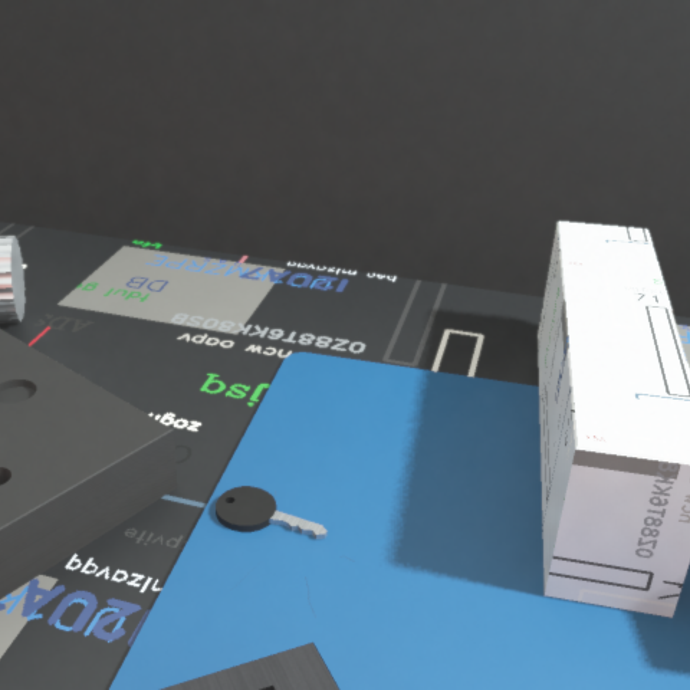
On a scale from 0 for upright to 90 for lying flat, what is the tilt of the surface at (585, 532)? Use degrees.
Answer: 0°.
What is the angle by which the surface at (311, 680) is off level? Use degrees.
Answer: 0°.
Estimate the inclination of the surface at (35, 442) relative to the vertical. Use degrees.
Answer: 90°.
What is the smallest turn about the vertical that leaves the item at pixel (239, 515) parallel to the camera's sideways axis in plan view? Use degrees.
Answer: 4°.
